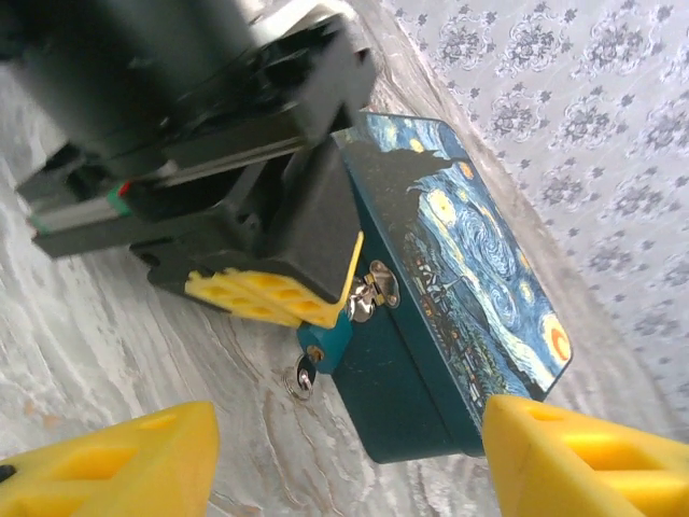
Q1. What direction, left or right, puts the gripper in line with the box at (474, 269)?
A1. My answer: right.

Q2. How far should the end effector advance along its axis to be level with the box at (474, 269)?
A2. 12.9 centimetres or so.

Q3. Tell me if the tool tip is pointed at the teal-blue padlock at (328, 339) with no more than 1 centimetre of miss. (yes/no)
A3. No

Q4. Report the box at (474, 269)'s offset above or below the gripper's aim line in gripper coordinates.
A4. Move the gripper 2.8 centimetres down.

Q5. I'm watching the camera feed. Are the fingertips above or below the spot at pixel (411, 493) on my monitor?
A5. The fingertips appear above the spot at pixel (411, 493) in the photo.

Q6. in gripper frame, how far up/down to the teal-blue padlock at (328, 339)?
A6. You'd move 3.0 centimetres down.

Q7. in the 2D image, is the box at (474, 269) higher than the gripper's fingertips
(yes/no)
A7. Yes.

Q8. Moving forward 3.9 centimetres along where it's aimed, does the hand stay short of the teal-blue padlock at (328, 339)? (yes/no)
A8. Yes

